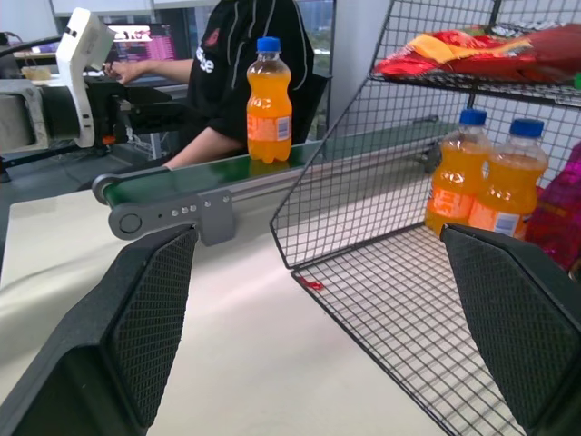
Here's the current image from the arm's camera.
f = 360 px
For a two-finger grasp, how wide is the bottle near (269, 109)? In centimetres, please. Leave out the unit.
5.7

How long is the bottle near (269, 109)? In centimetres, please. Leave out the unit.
16.7

